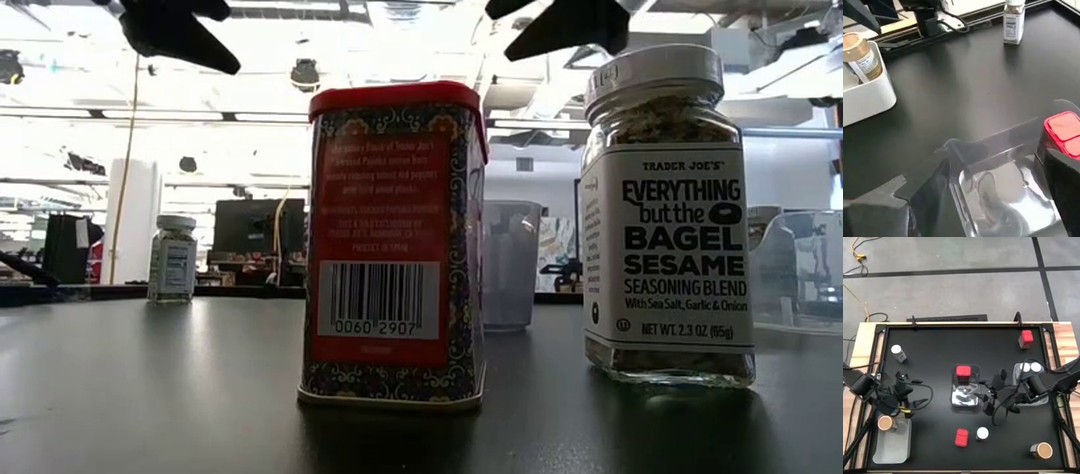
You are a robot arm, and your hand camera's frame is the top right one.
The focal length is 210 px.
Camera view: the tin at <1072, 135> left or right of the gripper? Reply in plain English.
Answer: The answer is right.
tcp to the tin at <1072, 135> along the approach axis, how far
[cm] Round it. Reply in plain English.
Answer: It's 16 cm.
